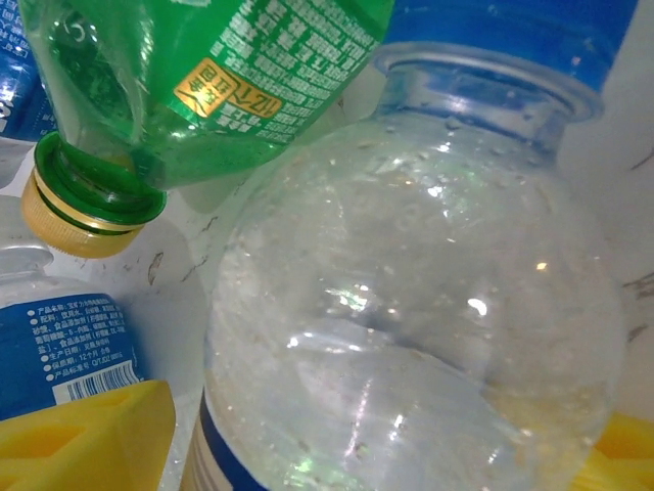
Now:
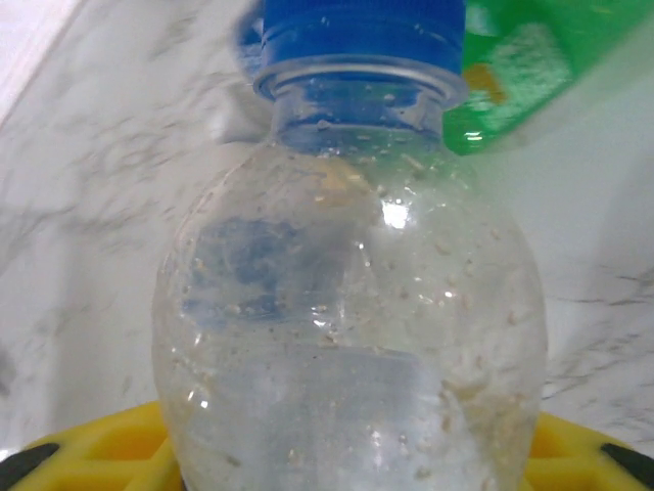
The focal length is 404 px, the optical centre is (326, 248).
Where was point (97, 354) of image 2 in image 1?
out of view
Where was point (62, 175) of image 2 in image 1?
out of view
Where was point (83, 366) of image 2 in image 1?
out of view
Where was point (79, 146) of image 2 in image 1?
out of view
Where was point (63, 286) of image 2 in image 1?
out of view
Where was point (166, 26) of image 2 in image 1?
out of view
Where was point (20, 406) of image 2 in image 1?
out of view
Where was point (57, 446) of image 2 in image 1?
on the gripper
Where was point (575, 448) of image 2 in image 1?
on the gripper
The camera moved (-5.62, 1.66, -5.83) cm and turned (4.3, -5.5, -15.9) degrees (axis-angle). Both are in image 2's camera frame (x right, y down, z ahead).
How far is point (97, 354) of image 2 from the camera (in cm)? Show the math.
Same point in image 1: out of view, so can't triangulate
Depth ~ 34.2 cm
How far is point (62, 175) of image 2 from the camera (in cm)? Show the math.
Same point in image 1: out of view, so can't triangulate
Depth ~ 43.1 cm
